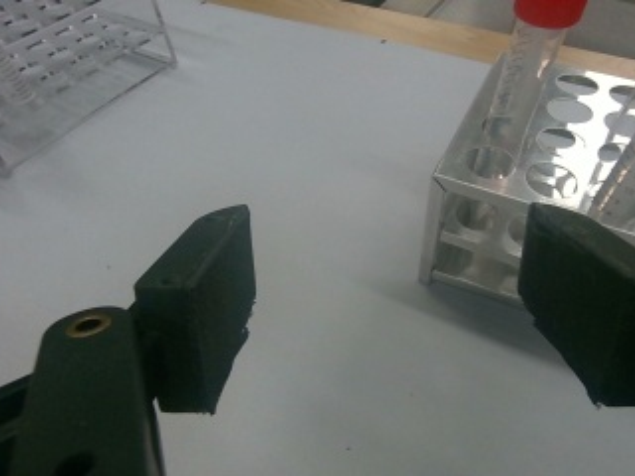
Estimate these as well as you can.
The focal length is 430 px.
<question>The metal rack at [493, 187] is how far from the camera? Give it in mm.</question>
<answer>153</answer>
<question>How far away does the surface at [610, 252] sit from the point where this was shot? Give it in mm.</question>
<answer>72</answer>
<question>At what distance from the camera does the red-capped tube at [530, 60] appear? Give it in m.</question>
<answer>0.138</answer>
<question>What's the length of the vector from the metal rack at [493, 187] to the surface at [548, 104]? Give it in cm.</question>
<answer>6.0</answer>
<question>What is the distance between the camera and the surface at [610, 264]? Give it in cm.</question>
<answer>7.0</answer>
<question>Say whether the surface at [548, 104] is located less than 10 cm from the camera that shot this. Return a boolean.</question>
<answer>False</answer>
